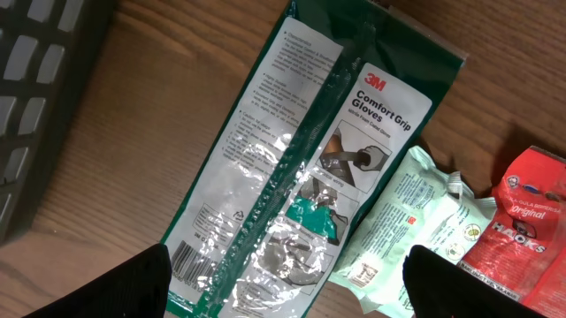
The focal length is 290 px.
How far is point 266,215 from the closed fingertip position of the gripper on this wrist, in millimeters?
132

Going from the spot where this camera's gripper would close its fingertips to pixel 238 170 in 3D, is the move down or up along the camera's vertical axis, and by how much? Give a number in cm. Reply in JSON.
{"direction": "up", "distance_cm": 2.5}

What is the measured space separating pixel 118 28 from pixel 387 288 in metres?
0.30

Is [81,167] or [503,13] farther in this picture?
[81,167]

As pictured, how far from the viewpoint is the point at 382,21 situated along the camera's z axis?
0.21m

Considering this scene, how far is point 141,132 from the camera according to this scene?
0.24 m

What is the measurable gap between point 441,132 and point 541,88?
82 mm

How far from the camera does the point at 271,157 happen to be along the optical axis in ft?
0.73

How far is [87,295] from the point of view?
61 millimetres

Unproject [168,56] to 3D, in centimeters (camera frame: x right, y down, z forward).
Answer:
(-9.4, -8.4, 23.1)

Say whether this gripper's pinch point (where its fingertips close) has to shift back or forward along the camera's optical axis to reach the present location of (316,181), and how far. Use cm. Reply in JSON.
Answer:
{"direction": "forward", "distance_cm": 12.3}

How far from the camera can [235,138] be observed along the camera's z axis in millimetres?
225

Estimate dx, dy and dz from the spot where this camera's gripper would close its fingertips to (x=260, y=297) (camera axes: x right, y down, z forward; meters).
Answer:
(-0.019, 0.080, 0.140)

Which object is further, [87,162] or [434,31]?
[87,162]

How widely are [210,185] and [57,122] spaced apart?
5.00 inches

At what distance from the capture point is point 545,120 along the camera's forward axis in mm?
224

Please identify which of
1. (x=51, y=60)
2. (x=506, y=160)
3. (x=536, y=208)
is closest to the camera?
(x=51, y=60)

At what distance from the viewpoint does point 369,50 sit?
0.700 feet

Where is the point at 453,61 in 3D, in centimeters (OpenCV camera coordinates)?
(12.9, -7.5, 21.8)

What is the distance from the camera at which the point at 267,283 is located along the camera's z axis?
23.3 cm

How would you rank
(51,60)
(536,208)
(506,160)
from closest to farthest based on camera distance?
(51,60) < (536,208) < (506,160)

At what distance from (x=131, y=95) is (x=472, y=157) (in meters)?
0.28

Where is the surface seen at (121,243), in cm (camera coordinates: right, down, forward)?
(-14.5, 7.4, 25.2)

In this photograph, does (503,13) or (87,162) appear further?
(87,162)

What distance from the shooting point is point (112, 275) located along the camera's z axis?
69 millimetres

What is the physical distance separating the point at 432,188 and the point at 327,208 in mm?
79

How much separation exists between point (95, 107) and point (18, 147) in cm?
6.2
